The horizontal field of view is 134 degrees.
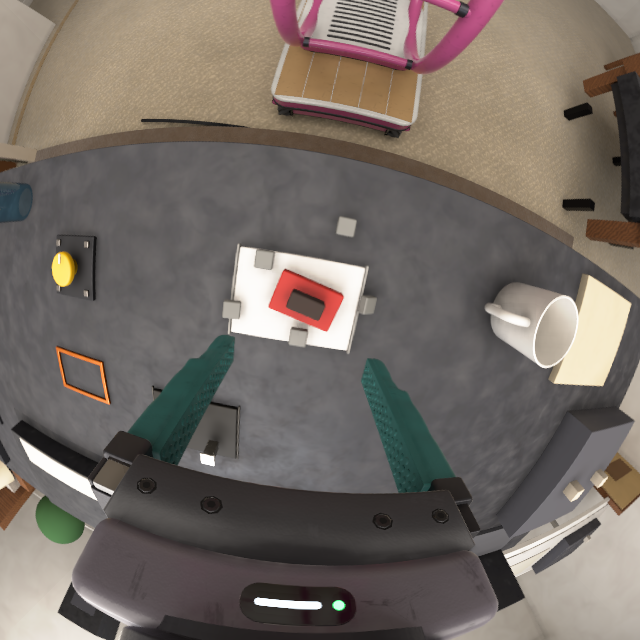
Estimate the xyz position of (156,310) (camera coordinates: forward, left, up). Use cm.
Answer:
(30.7, 20.8, 1.2)

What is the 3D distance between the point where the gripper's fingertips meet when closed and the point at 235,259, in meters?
0.17

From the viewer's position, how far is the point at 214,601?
25 millimetres

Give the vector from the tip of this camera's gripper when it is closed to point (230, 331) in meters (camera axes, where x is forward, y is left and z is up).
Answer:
(0.145, 0.093, 0.011)

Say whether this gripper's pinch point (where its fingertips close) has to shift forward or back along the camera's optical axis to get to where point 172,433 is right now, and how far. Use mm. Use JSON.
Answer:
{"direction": "back", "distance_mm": 91}

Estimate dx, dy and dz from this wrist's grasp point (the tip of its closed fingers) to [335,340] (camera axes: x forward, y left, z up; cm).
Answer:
(15.3, -3.1, 0.1)

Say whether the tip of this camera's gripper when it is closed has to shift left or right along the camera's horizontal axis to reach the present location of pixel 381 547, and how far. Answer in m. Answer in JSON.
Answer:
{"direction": "right", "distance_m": 0.025}

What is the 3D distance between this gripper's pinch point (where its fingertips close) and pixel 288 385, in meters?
0.19

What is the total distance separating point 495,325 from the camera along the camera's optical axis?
0.32 meters

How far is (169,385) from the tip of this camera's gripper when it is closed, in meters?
0.08

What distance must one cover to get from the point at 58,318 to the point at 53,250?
11.0cm

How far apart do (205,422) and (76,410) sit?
296 millimetres

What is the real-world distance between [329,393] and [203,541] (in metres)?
0.32

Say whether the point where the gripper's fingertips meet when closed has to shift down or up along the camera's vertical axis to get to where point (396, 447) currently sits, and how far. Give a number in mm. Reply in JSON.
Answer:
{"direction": "down", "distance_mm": 27}

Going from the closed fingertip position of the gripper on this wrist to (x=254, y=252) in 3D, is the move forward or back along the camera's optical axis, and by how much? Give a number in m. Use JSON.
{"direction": "forward", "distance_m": 0.120}

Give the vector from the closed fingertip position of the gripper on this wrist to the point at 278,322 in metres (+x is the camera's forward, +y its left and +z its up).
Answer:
(0.144, 0.035, 0.022)

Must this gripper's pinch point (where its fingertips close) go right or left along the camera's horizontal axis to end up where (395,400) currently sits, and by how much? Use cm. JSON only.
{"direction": "right", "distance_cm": 4.8}

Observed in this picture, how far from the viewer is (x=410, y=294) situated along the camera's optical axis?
1.033 ft

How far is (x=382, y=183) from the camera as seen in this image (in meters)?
0.28

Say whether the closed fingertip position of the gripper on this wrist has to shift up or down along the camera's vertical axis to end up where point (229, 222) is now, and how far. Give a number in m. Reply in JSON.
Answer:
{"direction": "up", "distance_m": 0.133}
